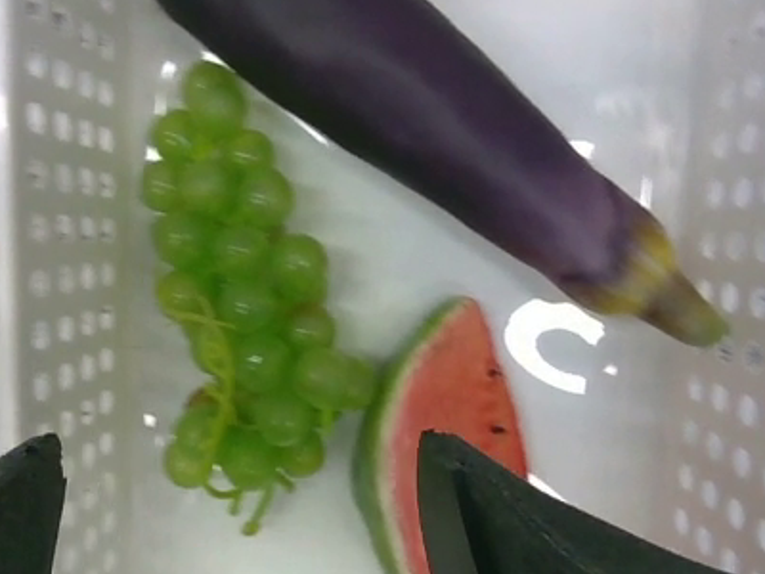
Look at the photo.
[request] When the gripper slides sideways to push the watermelon slice at (446,385), which side of the gripper leads, left or right, from the camera's view?
[reply] Right
[request] If you spun the picture half a turn, which of the watermelon slice at (446,385) or the purple eggplant at (335,41) would sit higher in the frame?
[reply] The watermelon slice
[request] If the image were rotated a full 360 degrees, which side would the white basket at (683,27) be on, right or left?
[reply] Right
[request] To close up the packing gap between the gripper and the watermelon slice at (446,385), which direction should the watermelon slice at (446,385) be pushed, as seen from the camera, left or right?
[reply] Left
[request] If the photo were read like a map with north at the top, which of the watermelon slice at (446,385) or the purple eggplant at (335,41) would be further north?
[reply] The purple eggplant
